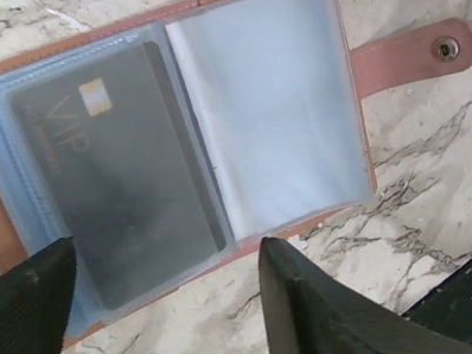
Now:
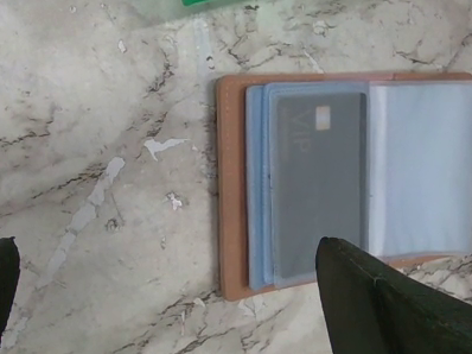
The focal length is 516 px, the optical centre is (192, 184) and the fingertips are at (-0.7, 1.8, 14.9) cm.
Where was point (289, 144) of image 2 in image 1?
[54, 149]
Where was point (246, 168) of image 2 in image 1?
[0, 199]
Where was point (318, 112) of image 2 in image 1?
[84, 92]
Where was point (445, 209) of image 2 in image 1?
[319, 154]
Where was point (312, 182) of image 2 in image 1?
[110, 184]
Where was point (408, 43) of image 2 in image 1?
out of view
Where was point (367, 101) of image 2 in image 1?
[159, 50]
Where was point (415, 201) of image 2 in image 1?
[275, 158]
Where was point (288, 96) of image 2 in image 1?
[27, 88]
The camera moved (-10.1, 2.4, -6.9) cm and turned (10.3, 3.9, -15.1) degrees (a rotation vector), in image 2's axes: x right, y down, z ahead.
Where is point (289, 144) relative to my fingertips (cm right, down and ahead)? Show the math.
Match in image 1: (54, 149)
Lens distortion: small
With the camera's turn undone = (54, 149) rotated by (-10.3, -3.9, 15.1) degrees = (18, 201)
Disparity in x = 18 - 289 = -271 px
Pixels from centre = 18 - 192 = -174 px
Depth = (focal length * move right - pixels from centre * move ahead) / disparity = (516 * (-10.1) - (-174) * (-6.9)) / (-271) = (-5211.6 - 1200.6) / (-271) = -6412.2 / (-271) = 23.7 cm
Right of the camera = (x - centre x) * depth / focal length = (289 - 192) * 23.7 / 516 = 4.5 cm
Down from the camera = (y - centre y) * depth / focal length = (144 - 184) * 23.7 / 516 = -1.8 cm
Offset = (right, down, depth) - fingertips = (4.5, -1.8, 23.7) - (-0.7, 1.8, 14.9) = (5.2, -3.6, 8.8) cm
Would closing now pinch that exact spot? no
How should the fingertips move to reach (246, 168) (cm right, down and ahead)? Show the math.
Match in image 1: (0, 199)
Lens distortion: small
With the camera's turn undone = (0, 199) rotated by (-10.3, -3.9, 15.1) degrees = (-53, 236)
Disparity in x = -53 - 246 = -299 px
Pixels from centre = -53 - 192 = -245 px
Depth = (focal length * move right - pixels from centre * move ahead) / disparity = (516 * (-10.1) - (-245) * (-6.9)) / (-299) = (-5211.6 - 1690.5) / (-299) = -6902.1 / (-299) = 23.1 cm
Right of the camera = (x - centre x) * depth / focal length = (246 - 192) * 23.1 / 516 = 2.4 cm
Down from the camera = (y - centre y) * depth / focal length = (168 - 184) * 23.1 / 516 = -0.7 cm
Offset = (right, down, depth) - fingertips = (2.4, -0.7, 23.1) - (-0.7, 1.8, 14.9) = (3.1, -2.5, 8.2) cm
Would closing now pinch that exact spot? no
